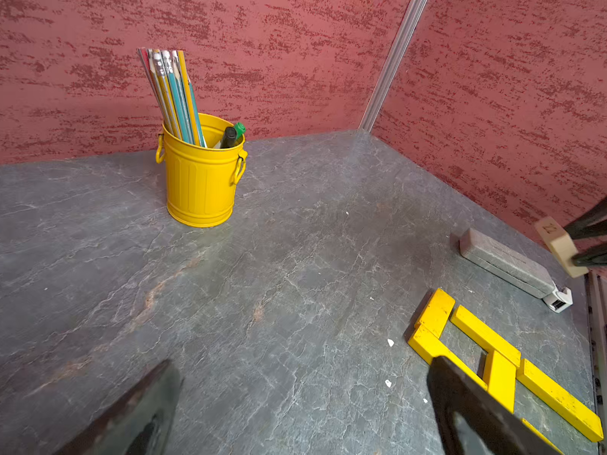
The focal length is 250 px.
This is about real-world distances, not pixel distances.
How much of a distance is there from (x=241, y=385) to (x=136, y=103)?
0.424 metres

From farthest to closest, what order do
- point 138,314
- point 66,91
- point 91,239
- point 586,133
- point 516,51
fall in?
point 516,51
point 586,133
point 66,91
point 91,239
point 138,314

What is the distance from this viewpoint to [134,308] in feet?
0.856

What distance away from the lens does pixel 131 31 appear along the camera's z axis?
35.3 centimetres

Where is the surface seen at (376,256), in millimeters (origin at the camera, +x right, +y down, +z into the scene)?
(124, 46, 435)

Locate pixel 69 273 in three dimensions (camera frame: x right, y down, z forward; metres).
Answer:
(-0.242, 0.045, 0.265)

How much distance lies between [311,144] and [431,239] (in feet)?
1.217

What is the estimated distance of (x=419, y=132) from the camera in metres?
0.828

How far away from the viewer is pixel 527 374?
336 mm

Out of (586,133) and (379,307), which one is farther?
(586,133)

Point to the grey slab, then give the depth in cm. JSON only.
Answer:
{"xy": [507, 262], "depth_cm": 48.0}

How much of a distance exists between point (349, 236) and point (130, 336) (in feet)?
1.096

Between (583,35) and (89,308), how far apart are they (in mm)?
989

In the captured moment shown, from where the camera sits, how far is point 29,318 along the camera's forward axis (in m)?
0.229

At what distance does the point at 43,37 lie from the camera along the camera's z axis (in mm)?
305

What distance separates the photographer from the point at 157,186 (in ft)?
1.297

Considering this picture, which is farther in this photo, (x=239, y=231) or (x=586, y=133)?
(x=586, y=133)

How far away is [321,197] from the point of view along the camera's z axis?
1.689ft
